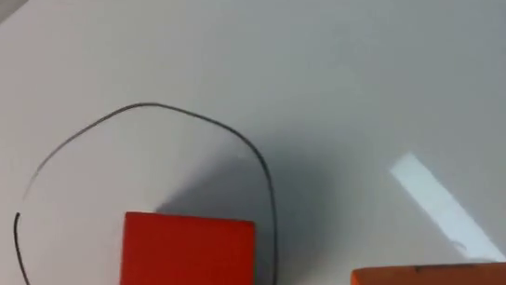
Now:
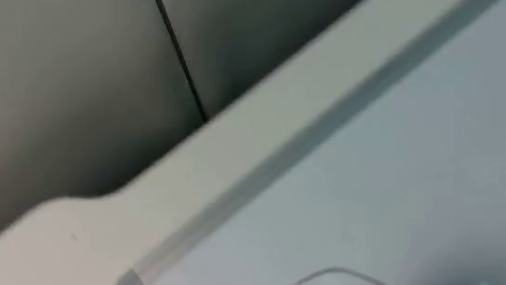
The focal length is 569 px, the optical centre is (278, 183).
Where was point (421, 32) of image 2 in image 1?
out of view
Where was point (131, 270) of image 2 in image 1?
out of view
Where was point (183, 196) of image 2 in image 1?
out of view
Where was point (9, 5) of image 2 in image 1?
out of view
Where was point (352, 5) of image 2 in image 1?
out of view
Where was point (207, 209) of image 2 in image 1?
out of view
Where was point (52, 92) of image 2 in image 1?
out of view
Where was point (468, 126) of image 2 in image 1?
out of view
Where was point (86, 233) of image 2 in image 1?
out of view
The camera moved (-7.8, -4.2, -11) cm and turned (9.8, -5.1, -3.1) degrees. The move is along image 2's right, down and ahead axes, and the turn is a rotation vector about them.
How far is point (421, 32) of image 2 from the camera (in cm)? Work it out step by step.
Same point in image 1: out of view, so can't triangulate
Estimated depth ≈ 42.3 cm
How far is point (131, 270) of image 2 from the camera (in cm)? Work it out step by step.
Same point in image 1: out of view, so can't triangulate
Estimated depth ≈ 40.2 cm
